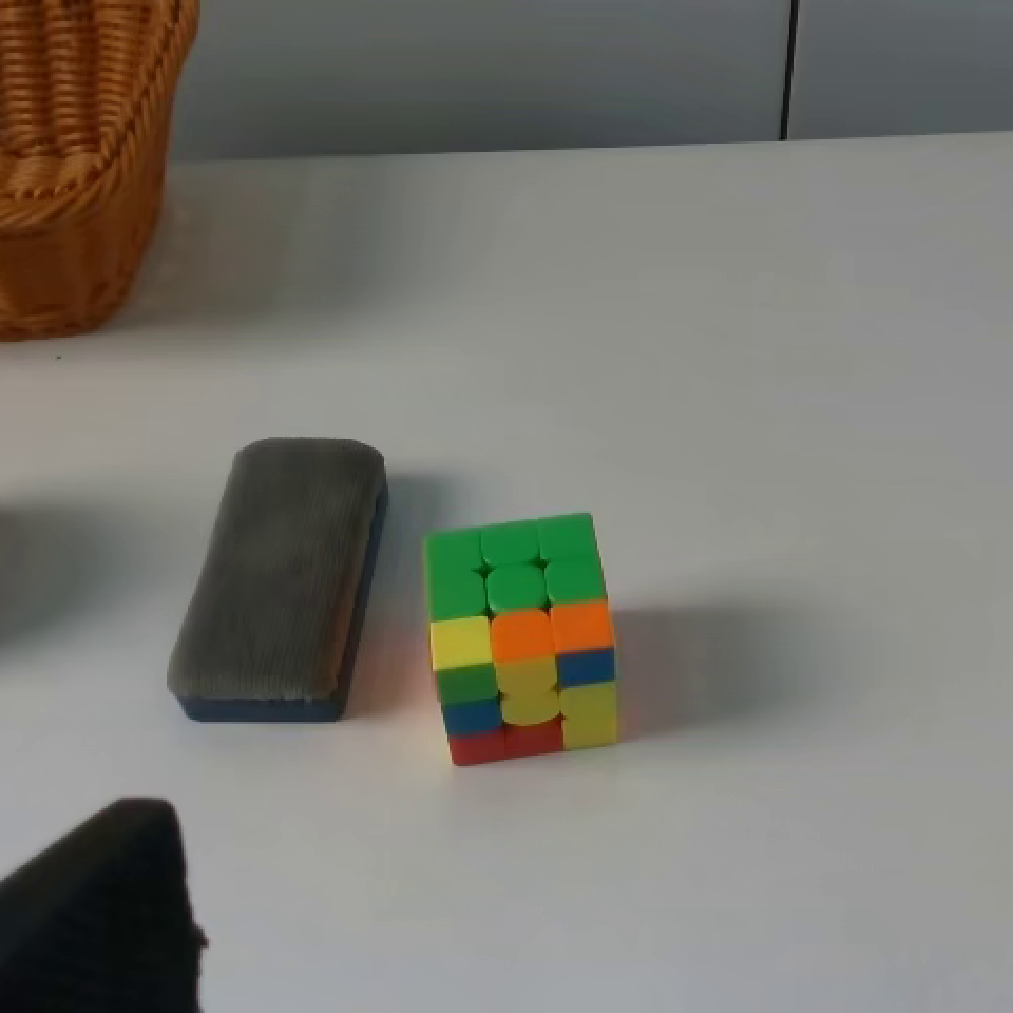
- I need to know which of the basket and the grey ribbed block at x=266, y=644 is farther from the camera.
a: the basket b: the grey ribbed block
- a: the basket
- how wide is the grey ribbed block at x=266, y=644, more than 5 inches?
a: No b: Yes
- a: No
